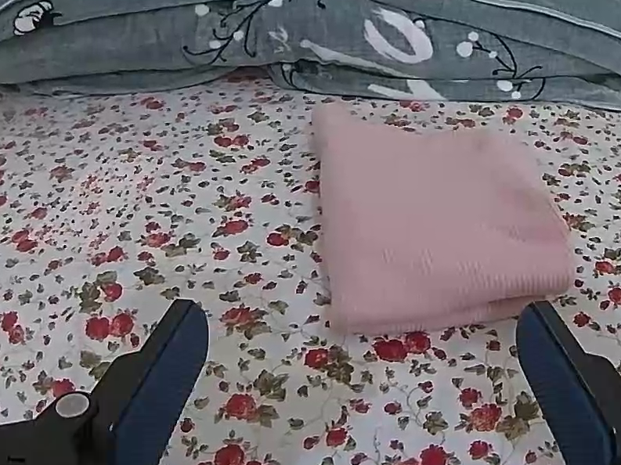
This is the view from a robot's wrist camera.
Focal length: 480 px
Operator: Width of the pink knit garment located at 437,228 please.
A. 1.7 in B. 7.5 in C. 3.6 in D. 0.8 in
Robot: B.
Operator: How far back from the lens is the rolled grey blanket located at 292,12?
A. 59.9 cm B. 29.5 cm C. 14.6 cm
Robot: A.
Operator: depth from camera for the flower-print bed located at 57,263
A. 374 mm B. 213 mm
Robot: A.
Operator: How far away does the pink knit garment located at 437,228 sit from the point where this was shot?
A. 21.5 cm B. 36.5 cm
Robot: B.
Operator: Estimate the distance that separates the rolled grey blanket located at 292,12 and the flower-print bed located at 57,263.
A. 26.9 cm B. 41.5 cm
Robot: B.
